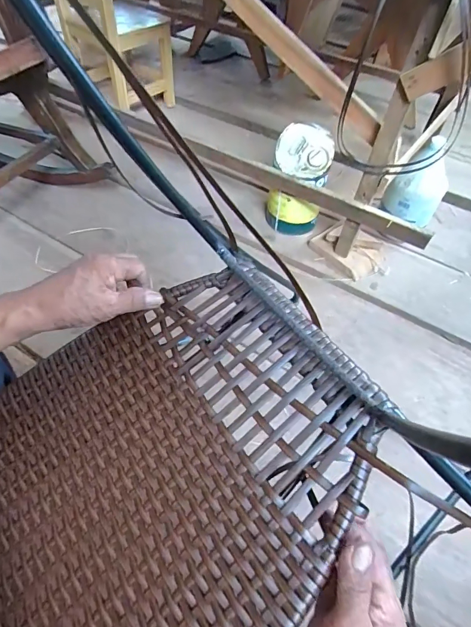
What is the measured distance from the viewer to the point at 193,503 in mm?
323

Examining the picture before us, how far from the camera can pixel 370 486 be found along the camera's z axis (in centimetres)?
81.6

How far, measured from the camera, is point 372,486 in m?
0.812

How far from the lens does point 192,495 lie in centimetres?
32.6

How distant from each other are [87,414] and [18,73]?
945mm

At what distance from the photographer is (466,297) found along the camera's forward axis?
3.626 ft

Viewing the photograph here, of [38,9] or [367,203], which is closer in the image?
[38,9]

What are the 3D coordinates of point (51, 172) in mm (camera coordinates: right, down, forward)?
(-611, -468, 1302)

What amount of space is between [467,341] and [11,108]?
1841 millimetres

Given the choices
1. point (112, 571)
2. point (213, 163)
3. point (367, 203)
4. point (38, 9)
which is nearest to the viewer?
point (38, 9)

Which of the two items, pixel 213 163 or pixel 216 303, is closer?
pixel 216 303

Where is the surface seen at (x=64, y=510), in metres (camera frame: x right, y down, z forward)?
(-0.158, 0.182, 0.362)

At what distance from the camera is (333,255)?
1154 millimetres

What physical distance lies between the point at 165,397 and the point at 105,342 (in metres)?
0.096

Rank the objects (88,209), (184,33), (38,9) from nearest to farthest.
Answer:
(38,9)
(88,209)
(184,33)

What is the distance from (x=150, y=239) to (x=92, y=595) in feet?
3.501

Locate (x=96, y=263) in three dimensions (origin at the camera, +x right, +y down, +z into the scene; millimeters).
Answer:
(-134, -49, 379)

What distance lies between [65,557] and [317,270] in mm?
974

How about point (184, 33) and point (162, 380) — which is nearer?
point (162, 380)

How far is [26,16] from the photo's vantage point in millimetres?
211

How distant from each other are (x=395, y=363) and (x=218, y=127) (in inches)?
46.67

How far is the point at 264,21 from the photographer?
94.8 centimetres

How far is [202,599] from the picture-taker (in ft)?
0.969
